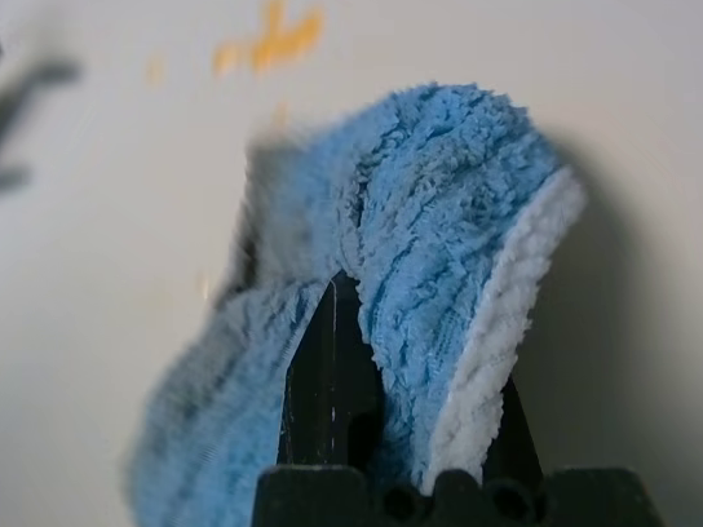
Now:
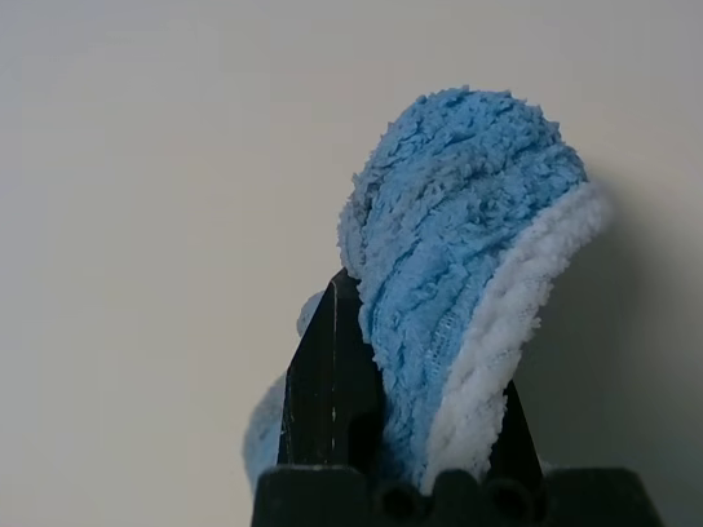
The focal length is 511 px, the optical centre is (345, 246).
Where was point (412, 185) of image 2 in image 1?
moved
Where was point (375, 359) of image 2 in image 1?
on the gripper
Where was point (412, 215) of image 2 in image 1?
moved
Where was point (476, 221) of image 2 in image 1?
moved
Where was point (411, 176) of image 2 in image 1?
moved
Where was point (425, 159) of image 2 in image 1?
moved
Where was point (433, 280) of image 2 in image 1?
moved
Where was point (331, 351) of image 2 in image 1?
on the gripper
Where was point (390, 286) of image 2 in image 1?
moved
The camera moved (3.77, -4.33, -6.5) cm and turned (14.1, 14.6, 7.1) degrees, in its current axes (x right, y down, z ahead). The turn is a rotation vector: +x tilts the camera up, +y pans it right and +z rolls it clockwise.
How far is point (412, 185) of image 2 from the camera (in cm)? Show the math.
Match in image 1: it moved, so can't triangulate
Depth by eye: about 9.9 cm
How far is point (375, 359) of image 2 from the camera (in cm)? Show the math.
Match in image 1: it moves with the camera, so can't triangulate
Depth by eye: about 8.8 cm
